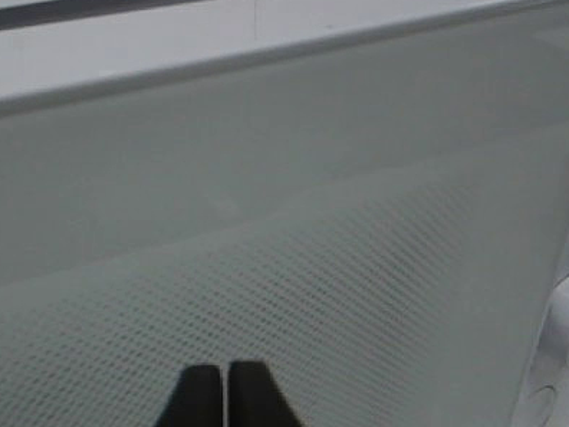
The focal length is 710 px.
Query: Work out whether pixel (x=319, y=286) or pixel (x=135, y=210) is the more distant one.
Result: pixel (x=319, y=286)
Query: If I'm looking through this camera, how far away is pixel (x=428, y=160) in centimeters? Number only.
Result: 17.0
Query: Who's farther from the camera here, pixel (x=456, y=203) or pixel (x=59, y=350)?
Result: pixel (x=456, y=203)
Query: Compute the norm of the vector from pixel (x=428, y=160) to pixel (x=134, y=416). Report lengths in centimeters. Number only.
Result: 9.0
